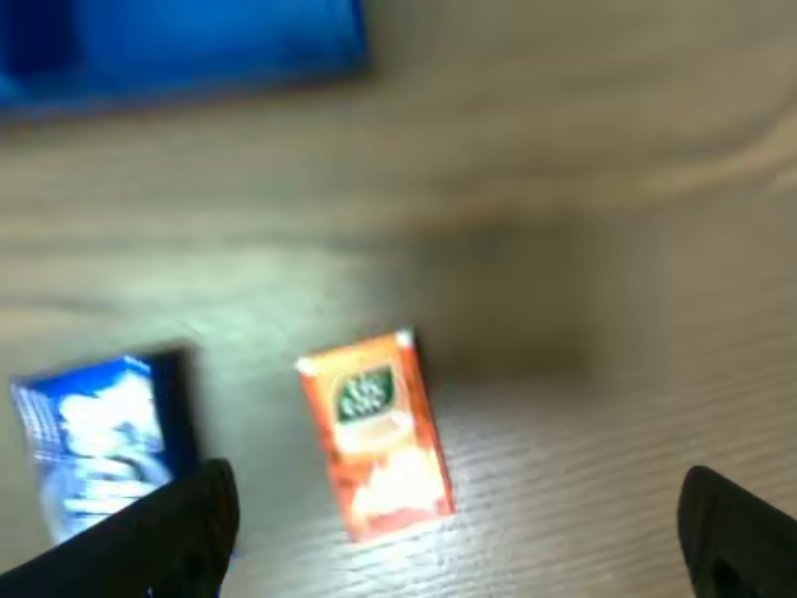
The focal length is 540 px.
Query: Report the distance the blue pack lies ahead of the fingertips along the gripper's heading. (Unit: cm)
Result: In the gripper's forward direction, the gap from the tips to the blue pack measures 5.5cm.
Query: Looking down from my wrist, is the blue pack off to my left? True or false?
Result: True.
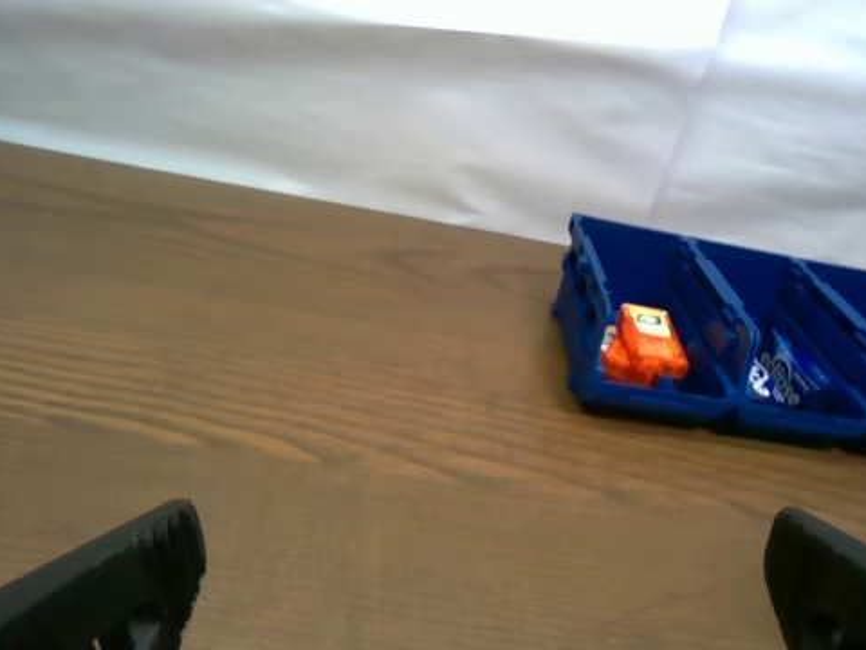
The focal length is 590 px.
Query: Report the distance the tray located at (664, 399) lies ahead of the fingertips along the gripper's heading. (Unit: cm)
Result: In the gripper's forward direction, the gap from the tips to the tray measures 25.7cm.
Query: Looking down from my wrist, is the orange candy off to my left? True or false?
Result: False.
